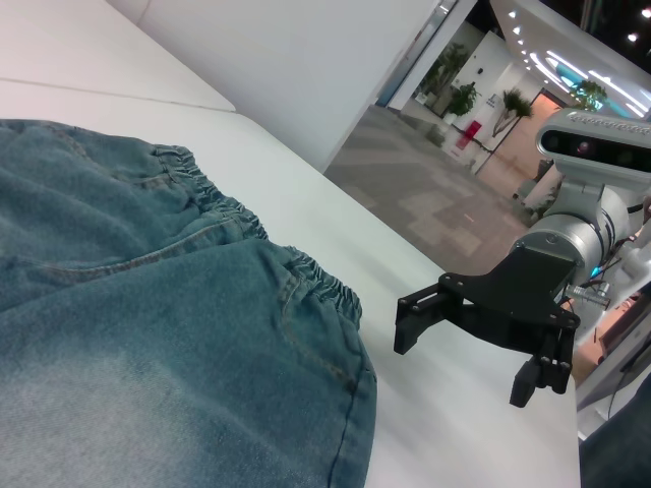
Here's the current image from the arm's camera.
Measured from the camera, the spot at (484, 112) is 5271 mm away.
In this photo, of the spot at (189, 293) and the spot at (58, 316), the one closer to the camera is the spot at (58, 316).
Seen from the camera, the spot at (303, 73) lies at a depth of 903 mm.
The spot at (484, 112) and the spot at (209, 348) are 5264 mm apart.
